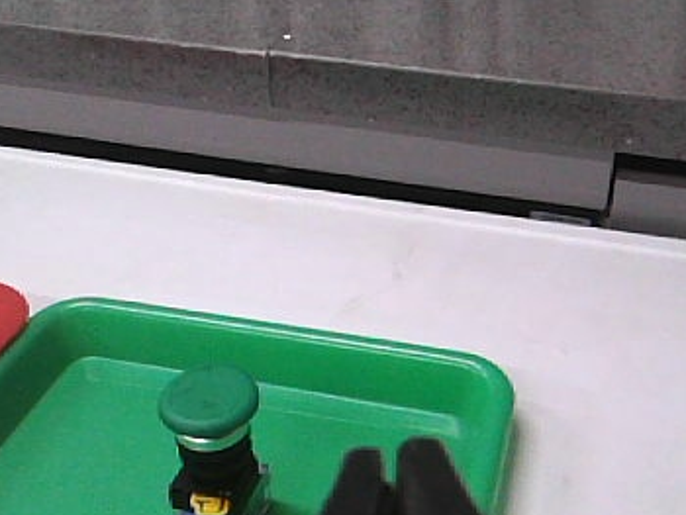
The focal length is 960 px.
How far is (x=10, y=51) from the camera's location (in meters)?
0.685

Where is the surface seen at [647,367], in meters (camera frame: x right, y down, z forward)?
(0.159, 0.057, 0.493)

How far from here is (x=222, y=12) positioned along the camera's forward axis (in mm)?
673

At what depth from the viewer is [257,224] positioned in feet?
2.050

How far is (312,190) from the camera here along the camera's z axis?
0.657m

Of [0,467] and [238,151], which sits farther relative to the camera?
[238,151]

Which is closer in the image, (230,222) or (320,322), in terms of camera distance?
(320,322)

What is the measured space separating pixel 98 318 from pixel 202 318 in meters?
0.056

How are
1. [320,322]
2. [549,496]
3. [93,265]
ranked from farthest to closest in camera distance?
[93,265]
[320,322]
[549,496]

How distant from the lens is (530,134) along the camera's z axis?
579mm

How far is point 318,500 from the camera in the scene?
0.431 meters

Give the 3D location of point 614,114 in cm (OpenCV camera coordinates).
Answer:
(15.9, -8.4, 55.5)

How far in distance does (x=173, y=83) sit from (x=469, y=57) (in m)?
0.199

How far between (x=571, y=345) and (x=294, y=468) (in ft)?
0.543

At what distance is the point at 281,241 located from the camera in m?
0.608

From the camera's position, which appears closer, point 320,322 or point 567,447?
point 567,447

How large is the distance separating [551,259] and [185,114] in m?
0.270

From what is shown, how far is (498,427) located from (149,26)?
380mm

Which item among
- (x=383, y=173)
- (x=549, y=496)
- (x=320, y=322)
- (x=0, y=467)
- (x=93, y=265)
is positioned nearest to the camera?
(x=549, y=496)

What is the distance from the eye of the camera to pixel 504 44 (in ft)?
2.011

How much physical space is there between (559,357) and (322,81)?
23.4cm

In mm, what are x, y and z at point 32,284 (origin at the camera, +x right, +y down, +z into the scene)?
(-182, 16, 578)

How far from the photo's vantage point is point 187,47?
63.0 cm
